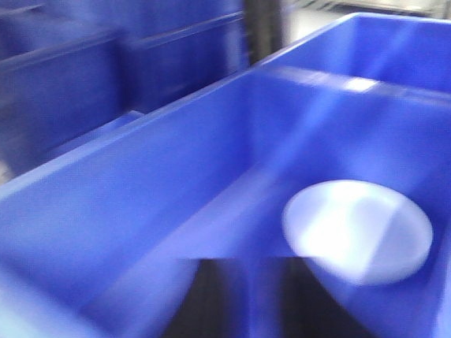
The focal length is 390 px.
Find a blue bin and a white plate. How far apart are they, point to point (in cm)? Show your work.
Blue bin: at (154, 205), depth ≈ 47.4 cm
White plate: at (357, 230), depth ≈ 50.2 cm
Gap in the image plane ≈ 25.7 cm
Depth gap = 50.2 − 47.4 = 2.8 cm
Straight-line distance = √(gap in the image plane² + depth gap²) = √(25.7² + 2.8²) = 25.9 cm
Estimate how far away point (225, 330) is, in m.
0.09
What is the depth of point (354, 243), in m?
0.48
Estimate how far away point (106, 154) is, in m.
0.39
